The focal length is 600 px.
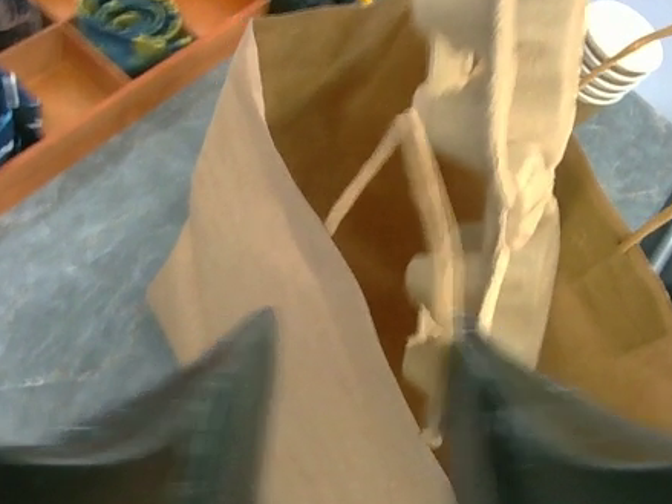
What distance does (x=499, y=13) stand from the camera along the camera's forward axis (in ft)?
0.547

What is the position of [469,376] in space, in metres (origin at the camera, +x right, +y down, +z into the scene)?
(0.023, 0.021, 0.102)

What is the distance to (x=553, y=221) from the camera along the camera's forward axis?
272 mm

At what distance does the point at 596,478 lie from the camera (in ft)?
0.158

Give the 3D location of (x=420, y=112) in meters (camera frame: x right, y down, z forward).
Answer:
(0.031, -0.052, 0.222)

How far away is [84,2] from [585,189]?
0.454 metres

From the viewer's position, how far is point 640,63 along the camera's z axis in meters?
0.566

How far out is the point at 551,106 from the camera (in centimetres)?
24.9

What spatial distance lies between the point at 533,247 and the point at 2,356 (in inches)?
15.27

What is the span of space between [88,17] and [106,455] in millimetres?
531

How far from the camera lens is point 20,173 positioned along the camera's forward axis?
47.2 centimetres

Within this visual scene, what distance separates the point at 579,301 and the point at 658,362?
0.140ft

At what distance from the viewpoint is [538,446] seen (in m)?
0.067

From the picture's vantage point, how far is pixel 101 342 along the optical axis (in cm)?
47.2

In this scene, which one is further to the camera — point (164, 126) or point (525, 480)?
point (164, 126)

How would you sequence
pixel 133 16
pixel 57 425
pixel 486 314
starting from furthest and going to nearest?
pixel 133 16
pixel 57 425
pixel 486 314

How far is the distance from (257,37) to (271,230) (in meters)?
0.084

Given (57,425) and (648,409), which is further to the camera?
(57,425)

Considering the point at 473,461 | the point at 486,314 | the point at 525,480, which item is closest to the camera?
the point at 525,480

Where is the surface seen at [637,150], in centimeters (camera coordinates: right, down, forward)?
(37.6, -12.6, 72.8)

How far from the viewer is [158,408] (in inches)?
3.42

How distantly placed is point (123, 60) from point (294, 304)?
39.3 centimetres

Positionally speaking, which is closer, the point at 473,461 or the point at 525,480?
the point at 525,480
